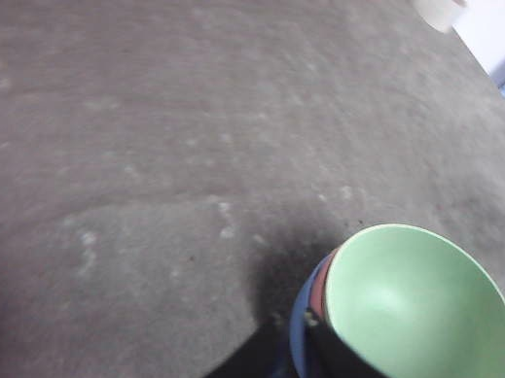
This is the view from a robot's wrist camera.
(1) How close are the fingertips to the green bowl @ (x=418, y=317), distance-wise? (Unit: inches) Leave out the unit.
Solution: 11.4
